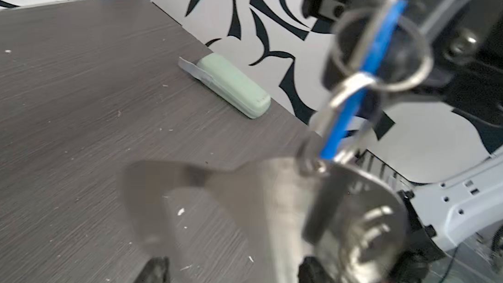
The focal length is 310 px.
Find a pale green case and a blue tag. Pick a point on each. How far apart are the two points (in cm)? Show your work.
Pale green case: pixel (228, 85), depth ≈ 64.0 cm
Blue tag: pixel (367, 70), depth ≈ 6.1 cm
Difference in the image plane ≈ 3.8 cm
Depth difference = 64.0 − 6.1 = 57.9 cm
Straight-line distance = √(difference in the image plane² + depth difference²) = √(3.8² + 57.9²) = 58.0 cm
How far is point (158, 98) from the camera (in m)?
0.585
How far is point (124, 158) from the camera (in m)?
0.462
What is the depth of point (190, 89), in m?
0.640
